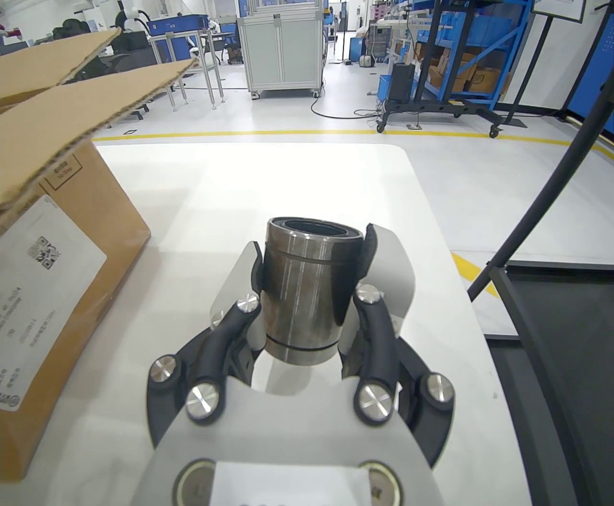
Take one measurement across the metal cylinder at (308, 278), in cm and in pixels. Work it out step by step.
Real size ≈ 7.4 cm
Edge pixels: (298, 364), (316, 220)
Size in pixels = √((316 - 298)² + (364 - 220)²) = 145 px
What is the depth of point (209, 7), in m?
4.16
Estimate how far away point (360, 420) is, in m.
0.06
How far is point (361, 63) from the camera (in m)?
4.25
